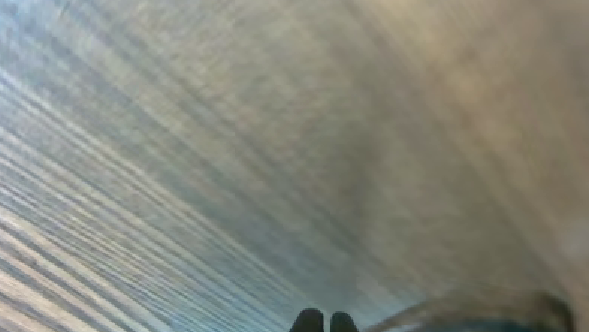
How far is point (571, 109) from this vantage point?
0.189 meters

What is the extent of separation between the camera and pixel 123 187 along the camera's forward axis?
15.1 cm

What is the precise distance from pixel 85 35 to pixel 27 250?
6.6 centimetres

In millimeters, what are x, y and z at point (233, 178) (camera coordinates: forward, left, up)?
(159, 19, -4)

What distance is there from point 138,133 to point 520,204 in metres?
0.152

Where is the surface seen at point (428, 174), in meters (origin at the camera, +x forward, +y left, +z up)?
(0.179, -0.051, -0.003)

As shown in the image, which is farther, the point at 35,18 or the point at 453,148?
the point at 453,148

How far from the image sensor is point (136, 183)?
0.151m

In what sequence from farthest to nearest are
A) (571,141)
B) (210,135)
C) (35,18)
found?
1. (571,141)
2. (210,135)
3. (35,18)

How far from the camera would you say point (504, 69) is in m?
0.174

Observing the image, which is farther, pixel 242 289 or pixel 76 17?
pixel 242 289

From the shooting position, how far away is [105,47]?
136 millimetres

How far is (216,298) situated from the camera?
17.2 centimetres

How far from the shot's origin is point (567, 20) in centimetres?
17.5

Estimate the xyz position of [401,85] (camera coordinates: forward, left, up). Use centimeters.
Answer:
(16.5, -3.7, 2.7)

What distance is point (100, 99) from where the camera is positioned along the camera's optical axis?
14.1cm

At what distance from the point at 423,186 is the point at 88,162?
114mm

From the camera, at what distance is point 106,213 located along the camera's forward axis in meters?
0.152

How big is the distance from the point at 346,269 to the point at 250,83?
0.080 meters

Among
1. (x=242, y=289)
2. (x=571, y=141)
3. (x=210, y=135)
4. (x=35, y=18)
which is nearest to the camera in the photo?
(x=35, y=18)

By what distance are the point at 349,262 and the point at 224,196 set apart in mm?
55

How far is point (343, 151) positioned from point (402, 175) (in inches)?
1.05

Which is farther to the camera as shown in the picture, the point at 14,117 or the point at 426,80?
the point at 426,80
